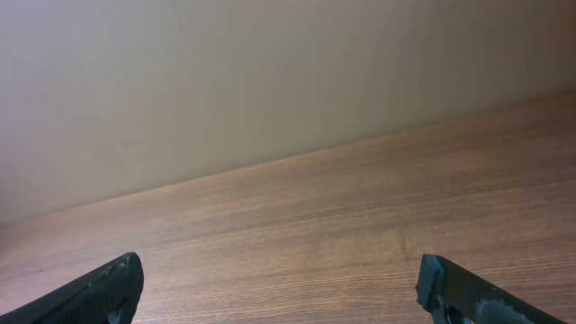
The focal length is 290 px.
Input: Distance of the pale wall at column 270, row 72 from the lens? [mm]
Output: I'd estimate 580 mm.
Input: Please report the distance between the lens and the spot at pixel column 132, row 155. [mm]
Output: 689 mm, roughly.
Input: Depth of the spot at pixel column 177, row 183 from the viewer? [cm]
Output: About 72.3 cm from the camera.
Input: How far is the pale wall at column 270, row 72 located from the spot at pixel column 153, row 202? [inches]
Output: The distance is about 14.9 in.
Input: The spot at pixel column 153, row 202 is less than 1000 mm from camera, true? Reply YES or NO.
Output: YES.
